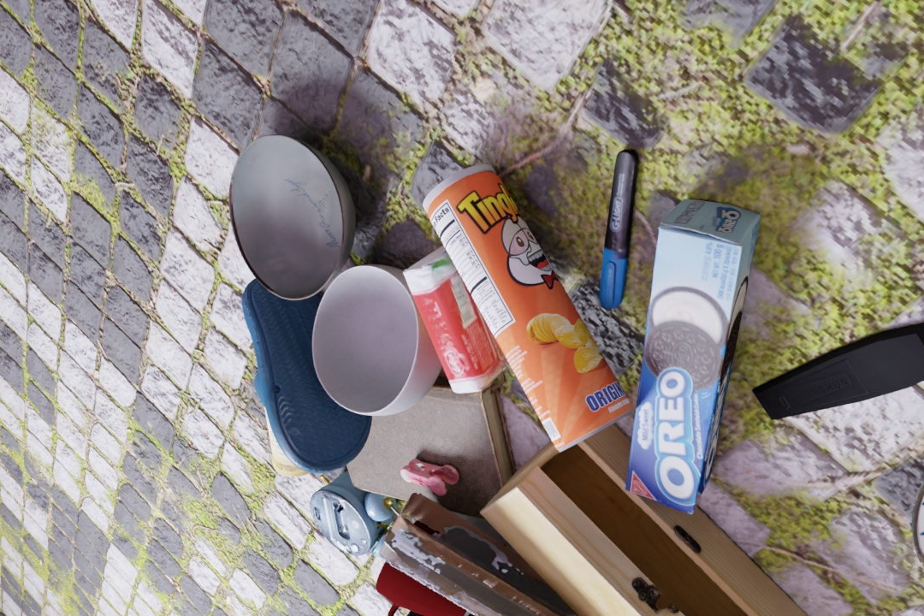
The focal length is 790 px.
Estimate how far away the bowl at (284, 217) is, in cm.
71.0
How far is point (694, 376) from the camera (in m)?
0.53
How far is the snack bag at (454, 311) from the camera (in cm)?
64.1
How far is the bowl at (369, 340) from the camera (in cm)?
70.5
